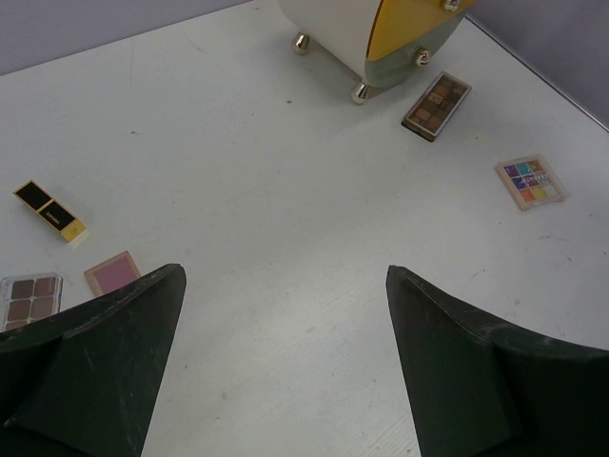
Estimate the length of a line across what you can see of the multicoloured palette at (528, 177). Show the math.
Real size ≈ 7.1 cm
Opposite edges: (517, 159), (545, 203)
Size in the image = √((545 - 517)² + (203 - 159)²) = 52 px
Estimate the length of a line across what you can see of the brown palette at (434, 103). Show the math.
Real size ≈ 5.1 cm
Opposite edges: (422, 95), (451, 116)
Size in the image = √((451 - 422)² + (116 - 95)²) = 36 px
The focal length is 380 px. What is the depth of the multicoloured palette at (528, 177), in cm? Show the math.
Distance = focal length × real size / size in the image = 380 × 7.1 / 52 = 51.9 cm
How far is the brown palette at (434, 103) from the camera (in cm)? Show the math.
Distance = focal length × real size / size in the image = 380 × 5.1 / 36 = 53.8 cm
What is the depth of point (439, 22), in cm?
45.7
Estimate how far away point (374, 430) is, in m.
0.34
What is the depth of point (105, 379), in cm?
9.1
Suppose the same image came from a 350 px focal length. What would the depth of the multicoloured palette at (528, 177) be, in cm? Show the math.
Distance = focal length × real size / size in the image = 350 × 7.1 / 52 = 47.8 cm
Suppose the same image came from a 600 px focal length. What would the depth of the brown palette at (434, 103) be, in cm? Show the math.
Distance = focal length × real size / size in the image = 600 × 5.1 / 36 = 85.0 cm
